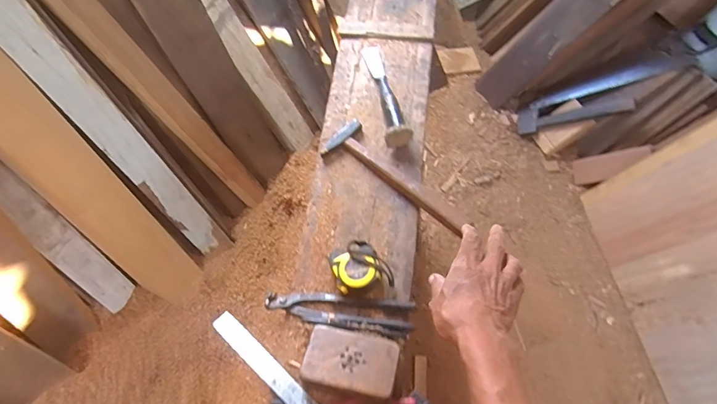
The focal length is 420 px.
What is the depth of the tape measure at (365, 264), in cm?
62.9
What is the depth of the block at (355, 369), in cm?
56.1
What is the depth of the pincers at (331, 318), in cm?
61.4
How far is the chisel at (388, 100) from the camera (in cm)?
78.8
